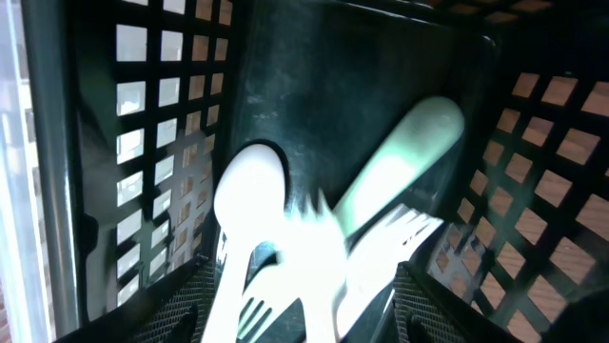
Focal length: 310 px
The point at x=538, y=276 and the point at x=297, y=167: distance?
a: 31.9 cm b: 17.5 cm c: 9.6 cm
c
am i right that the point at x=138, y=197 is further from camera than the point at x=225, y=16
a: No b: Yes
a
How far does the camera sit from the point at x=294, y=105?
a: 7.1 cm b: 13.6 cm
b
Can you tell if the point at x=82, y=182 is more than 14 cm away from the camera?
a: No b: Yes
a
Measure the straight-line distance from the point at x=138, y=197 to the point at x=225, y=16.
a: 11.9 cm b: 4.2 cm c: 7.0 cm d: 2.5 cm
c
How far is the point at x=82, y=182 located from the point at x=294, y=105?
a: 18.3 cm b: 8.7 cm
b
